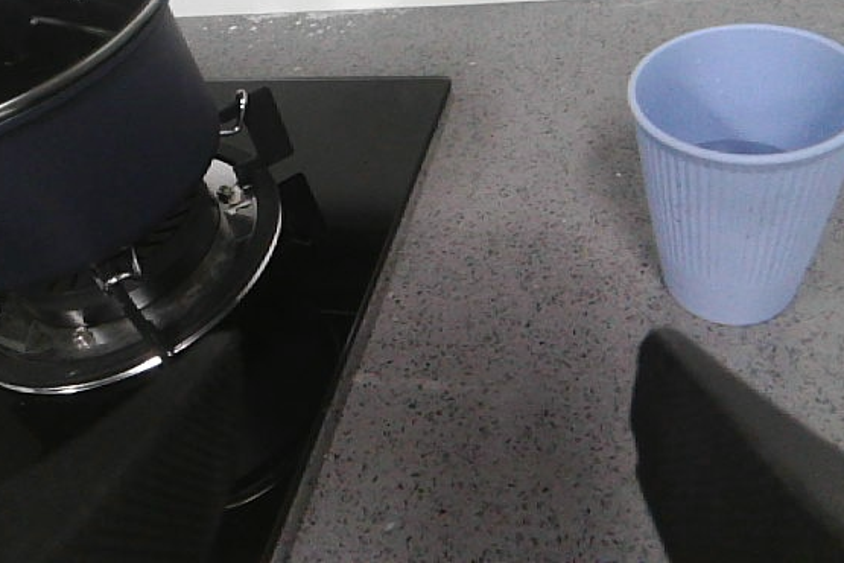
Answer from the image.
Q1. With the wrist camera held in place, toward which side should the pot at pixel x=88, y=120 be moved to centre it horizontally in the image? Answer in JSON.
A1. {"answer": "right"}

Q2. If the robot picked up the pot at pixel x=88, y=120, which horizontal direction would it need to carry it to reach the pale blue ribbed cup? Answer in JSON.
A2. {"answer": "right"}

